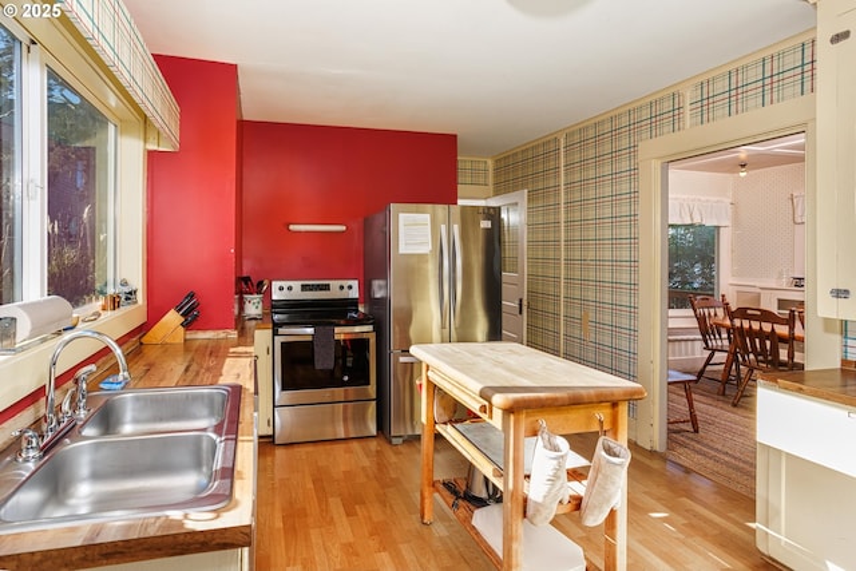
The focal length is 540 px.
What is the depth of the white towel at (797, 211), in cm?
624.4
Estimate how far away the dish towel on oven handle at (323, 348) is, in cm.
369.3
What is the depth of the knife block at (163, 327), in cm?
296.5
